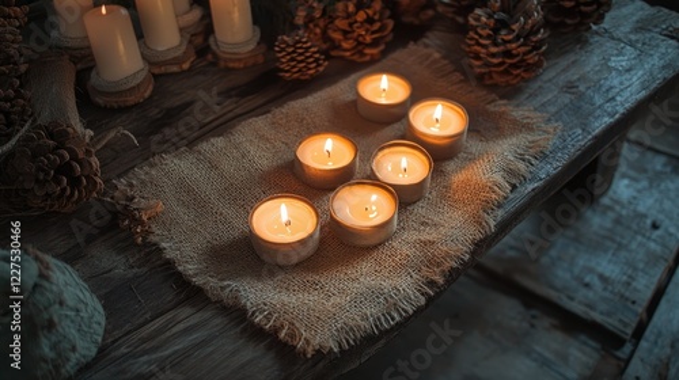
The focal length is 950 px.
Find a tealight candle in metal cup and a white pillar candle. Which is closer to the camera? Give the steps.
Tealight candle in metal cup: pixel (284, 228), depth ≈ 54.4 cm
White pillar candle: pixel (113, 42), depth ≈ 61.5 cm
Compare the depths: 54.4 < 61.5
Answer: tealight candle in metal cup
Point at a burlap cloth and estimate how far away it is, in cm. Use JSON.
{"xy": [337, 270], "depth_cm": 53.5}
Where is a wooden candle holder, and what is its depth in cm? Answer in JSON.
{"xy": [124, 92], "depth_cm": 63.2}
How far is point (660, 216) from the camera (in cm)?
79.2
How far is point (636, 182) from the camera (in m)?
0.827
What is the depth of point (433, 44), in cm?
69.2
